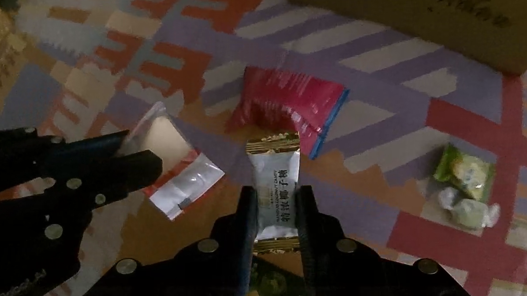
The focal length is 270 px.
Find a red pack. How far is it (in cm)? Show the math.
Position in the image: (278, 101)
Opposite edges: (242, 93), (331, 123)
Size in pixels = √((331 − 242)² + (123 − 93)²) = 94 px
Actual size ≈ 6.1 cm
Distance from the camera = focal length × actual size / size in pixels = 270 × 6.1 / 94 = 17.5 cm
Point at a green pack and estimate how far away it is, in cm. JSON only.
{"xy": [466, 172], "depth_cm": 14.3}
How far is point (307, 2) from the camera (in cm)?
22.8
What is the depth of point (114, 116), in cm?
22.0
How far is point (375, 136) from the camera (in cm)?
17.6
